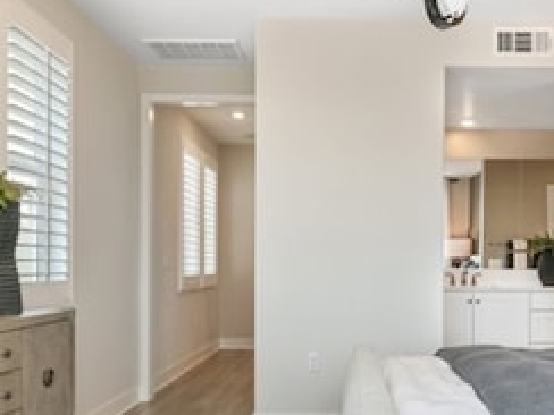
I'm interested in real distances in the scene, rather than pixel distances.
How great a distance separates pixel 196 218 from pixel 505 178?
10.7ft

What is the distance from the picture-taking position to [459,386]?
1.75m

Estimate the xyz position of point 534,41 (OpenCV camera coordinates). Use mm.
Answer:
(1664, -1055, 3781)

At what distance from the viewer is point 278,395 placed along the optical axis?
12.4ft

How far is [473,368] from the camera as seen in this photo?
188cm

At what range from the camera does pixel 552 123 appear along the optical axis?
4.91 meters

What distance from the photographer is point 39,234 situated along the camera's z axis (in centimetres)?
344

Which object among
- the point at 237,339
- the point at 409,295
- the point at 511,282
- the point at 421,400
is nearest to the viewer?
the point at 421,400

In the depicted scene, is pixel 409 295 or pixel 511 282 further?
pixel 511 282

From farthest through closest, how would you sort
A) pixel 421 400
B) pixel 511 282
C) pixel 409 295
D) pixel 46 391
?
pixel 511 282 > pixel 409 295 > pixel 46 391 > pixel 421 400

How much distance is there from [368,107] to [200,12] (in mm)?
1188

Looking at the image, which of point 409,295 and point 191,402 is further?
point 191,402

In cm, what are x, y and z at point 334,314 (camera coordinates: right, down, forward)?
(39, 69, 380)

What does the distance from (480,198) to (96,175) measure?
117 inches

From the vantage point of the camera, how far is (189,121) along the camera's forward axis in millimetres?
6378

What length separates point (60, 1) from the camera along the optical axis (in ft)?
12.5

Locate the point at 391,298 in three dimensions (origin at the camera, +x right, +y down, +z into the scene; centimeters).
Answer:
(75, 58, 375)

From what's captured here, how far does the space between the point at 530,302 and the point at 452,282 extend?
607mm

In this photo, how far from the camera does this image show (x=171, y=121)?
19.0 ft

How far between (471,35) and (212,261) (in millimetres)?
4349

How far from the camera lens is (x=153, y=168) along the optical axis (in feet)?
16.6

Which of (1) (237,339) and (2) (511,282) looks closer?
(2) (511,282)

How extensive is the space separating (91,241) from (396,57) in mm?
2272
